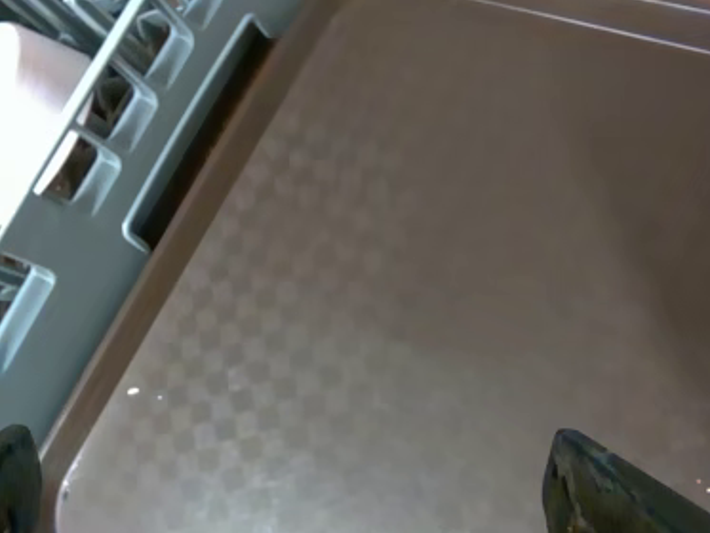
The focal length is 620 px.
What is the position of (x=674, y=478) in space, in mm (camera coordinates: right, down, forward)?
(125, 84, 260)

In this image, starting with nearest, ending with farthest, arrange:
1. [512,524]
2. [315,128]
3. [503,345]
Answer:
[512,524] < [503,345] < [315,128]

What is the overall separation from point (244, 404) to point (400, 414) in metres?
0.082

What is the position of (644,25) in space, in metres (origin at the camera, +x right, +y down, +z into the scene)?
(0.140, -0.118, 0.316)

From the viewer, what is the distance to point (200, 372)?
0.331 meters

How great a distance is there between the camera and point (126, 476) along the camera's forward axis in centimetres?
32.6

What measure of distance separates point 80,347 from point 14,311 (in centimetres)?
4.9

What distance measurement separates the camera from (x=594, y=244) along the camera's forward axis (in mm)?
294

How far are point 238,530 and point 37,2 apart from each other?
32.2cm

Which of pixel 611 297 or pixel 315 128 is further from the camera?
pixel 315 128

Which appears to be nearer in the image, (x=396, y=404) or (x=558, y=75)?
(x=396, y=404)

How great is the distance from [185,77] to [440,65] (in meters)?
0.140

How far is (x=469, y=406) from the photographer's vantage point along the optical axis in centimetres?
28.8

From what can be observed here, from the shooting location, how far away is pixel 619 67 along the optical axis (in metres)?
0.313

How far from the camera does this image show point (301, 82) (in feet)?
1.198

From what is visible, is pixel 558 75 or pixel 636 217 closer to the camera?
pixel 636 217

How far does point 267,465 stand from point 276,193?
14.7cm

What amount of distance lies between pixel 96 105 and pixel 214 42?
0.078 metres

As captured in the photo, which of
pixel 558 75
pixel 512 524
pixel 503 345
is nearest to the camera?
pixel 512 524

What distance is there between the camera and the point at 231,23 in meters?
0.345

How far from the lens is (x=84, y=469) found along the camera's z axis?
1.099ft

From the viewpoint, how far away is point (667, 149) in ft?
0.973

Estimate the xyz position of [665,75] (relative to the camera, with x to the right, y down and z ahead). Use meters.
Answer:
(0.145, -0.090, 0.306)
